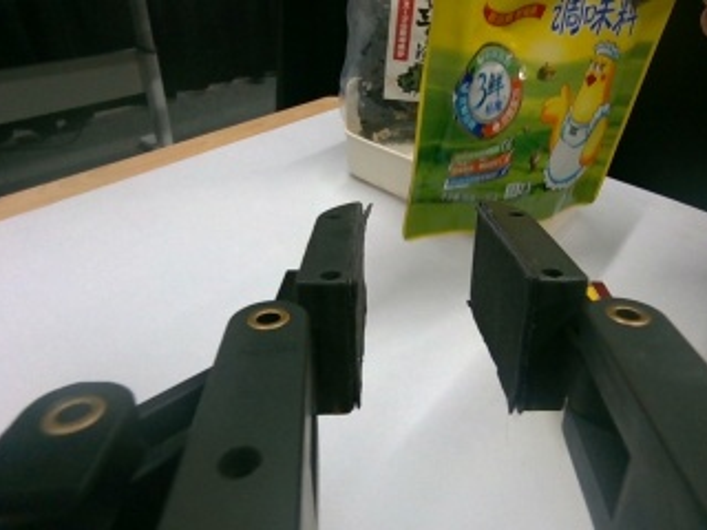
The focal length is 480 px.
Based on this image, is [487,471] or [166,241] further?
[166,241]

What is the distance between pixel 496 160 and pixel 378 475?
176 millimetres

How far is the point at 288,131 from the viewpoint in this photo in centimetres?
59.0

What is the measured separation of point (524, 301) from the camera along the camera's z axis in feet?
0.262

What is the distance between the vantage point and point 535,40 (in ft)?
0.727

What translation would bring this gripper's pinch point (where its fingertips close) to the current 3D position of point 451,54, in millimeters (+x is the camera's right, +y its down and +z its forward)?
(26, -101, 100)

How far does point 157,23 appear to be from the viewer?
1.991 m

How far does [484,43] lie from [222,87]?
93.28 inches

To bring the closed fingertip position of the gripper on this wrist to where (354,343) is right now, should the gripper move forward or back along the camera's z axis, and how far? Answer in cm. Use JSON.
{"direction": "back", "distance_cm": 2.6}

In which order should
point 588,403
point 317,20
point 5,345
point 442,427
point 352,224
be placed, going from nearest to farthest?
1. point 588,403
2. point 352,224
3. point 442,427
4. point 5,345
5. point 317,20

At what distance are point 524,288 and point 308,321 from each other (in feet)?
0.120

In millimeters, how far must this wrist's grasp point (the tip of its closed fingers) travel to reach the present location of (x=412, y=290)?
255

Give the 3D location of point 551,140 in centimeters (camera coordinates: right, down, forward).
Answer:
(10.9, -6.9, 25.6)

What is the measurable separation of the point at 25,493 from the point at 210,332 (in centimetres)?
27.7

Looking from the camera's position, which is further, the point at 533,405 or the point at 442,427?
the point at 442,427

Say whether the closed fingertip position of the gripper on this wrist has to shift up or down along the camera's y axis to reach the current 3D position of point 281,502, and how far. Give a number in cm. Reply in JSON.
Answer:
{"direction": "down", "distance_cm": 1.7}

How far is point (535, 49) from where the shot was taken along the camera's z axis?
0.734 feet

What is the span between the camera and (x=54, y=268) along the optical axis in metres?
0.363

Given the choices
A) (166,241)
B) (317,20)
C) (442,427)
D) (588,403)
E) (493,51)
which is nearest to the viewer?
(588,403)

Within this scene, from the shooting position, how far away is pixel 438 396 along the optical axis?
288 millimetres

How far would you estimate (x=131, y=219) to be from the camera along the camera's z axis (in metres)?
0.420

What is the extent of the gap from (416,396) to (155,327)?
0.571 feet

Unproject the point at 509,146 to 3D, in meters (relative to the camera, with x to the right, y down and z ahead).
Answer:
(0.082, -0.063, 0.248)

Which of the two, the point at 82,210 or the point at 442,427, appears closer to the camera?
the point at 442,427

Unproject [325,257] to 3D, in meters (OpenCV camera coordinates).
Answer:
(-0.005, -0.001, 0.090)

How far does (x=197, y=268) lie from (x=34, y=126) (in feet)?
6.145

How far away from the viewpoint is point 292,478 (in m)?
0.050
